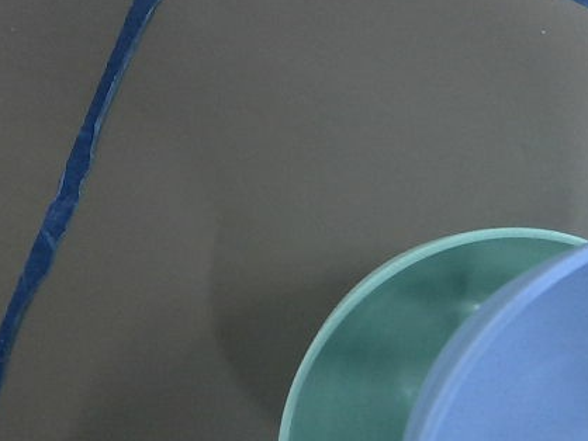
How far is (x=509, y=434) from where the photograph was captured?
0.639 ft

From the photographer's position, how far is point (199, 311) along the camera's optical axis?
0.273m

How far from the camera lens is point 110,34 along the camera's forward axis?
10.19 inches

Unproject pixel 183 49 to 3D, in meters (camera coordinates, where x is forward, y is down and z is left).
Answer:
(0.260, -0.068, 0.044)

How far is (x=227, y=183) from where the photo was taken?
26.7 cm

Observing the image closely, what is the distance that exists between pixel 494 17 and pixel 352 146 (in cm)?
8.0

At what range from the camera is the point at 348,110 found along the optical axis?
26.5 cm

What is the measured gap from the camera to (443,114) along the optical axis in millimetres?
266

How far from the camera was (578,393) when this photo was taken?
196 millimetres

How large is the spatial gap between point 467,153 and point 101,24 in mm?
156

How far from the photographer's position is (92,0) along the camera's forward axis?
10.12 inches

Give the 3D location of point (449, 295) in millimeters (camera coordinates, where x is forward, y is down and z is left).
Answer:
(257, 30, -62)

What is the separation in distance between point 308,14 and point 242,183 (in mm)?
73

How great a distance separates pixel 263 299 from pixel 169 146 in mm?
73

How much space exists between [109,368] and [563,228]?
0.650 feet

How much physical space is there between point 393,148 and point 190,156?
8.2 cm

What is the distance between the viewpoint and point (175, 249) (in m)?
0.269

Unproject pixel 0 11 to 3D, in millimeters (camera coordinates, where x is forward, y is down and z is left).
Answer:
(257, -80, 112)
